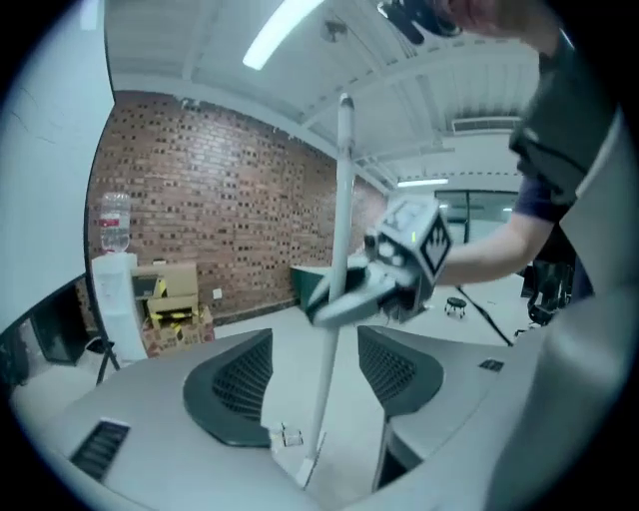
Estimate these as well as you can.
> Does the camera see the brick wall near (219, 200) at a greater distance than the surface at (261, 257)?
Nope.
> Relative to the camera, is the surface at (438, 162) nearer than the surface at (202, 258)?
Nope.
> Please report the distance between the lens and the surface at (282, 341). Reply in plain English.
About 1.35 metres.
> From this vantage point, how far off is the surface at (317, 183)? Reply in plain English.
Its depth is about 2.31 metres.
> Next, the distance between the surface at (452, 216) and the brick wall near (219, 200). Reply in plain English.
roughly 5.00 metres
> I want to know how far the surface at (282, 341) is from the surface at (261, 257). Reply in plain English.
I get 0.99 metres.
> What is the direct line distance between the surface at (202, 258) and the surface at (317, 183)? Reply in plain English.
Just about 1.93 metres.
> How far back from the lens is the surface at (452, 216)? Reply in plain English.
Roughly 3.12 metres from the viewpoint.
